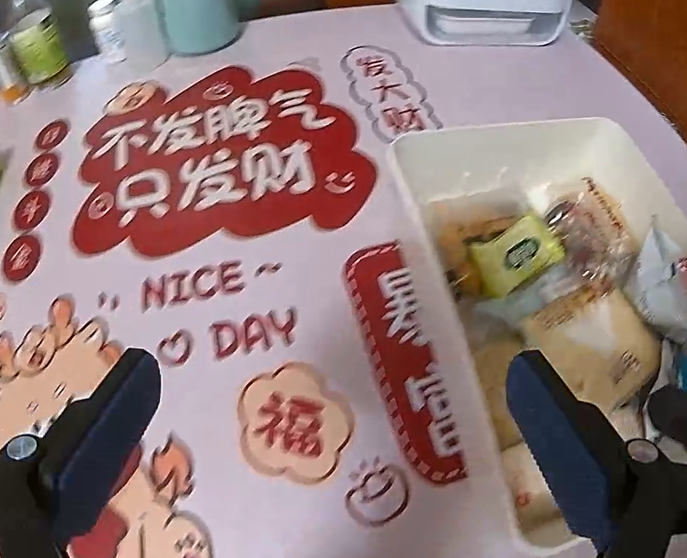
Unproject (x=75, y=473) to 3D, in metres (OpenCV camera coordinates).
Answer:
(-0.051, 0.039, 0.070)

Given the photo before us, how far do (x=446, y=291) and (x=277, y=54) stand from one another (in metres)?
0.46

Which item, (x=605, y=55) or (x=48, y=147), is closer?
(x=48, y=147)

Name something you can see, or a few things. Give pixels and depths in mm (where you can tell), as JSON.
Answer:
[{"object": "green packet", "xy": [514, 251], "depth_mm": 315}, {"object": "white plastic bin", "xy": [404, 168]}]

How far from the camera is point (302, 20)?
0.62m

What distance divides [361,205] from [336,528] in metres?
0.28

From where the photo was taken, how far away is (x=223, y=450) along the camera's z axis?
302 mm

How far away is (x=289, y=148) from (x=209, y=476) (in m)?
0.33

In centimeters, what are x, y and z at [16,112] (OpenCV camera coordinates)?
(-50.3, -24.2, 52.0)

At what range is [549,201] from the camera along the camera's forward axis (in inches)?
16.52

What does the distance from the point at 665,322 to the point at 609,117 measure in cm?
36.3

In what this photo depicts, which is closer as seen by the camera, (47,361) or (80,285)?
(47,361)

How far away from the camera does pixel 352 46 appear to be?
57.2 centimetres

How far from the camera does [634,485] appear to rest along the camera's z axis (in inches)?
2.59

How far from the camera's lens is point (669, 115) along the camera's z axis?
1.56m

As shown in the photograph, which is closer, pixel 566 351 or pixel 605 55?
pixel 566 351

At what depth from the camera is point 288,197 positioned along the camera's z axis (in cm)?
42.5

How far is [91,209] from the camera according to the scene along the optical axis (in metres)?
0.42
